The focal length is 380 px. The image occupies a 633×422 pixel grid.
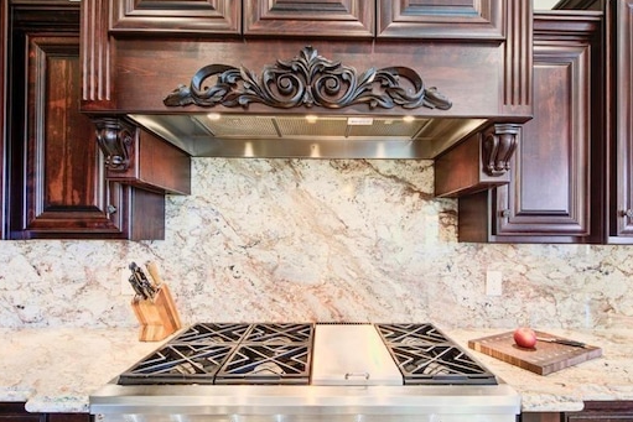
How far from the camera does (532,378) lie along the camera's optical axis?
122cm

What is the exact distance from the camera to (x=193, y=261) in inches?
74.8

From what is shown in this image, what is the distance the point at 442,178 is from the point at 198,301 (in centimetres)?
134

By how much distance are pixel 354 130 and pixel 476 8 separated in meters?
0.62

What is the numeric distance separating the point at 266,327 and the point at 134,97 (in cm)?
111

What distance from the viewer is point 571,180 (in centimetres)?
154

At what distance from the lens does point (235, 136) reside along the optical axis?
1.85 m

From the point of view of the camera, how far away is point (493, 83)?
1.33m

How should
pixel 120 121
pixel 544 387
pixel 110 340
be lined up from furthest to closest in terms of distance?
pixel 110 340 > pixel 120 121 > pixel 544 387

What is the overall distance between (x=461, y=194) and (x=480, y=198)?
0.46ft

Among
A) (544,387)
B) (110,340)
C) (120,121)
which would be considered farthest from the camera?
(110,340)

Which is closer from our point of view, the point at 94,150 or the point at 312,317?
the point at 94,150

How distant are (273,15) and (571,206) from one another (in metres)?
1.37

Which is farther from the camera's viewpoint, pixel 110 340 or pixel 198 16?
pixel 110 340

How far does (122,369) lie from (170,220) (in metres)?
0.79

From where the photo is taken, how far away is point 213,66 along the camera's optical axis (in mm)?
1312

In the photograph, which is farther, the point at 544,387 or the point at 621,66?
the point at 621,66

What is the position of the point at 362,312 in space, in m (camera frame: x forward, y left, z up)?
(1.90, -0.23, -0.52)

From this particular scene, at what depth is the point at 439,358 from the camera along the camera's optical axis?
1339mm

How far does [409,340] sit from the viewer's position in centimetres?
156

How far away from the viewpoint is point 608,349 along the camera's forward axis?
1511 millimetres

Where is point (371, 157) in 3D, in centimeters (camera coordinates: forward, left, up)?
(189, -27, 26)

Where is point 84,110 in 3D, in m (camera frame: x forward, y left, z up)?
(1.31, 0.78, 0.33)
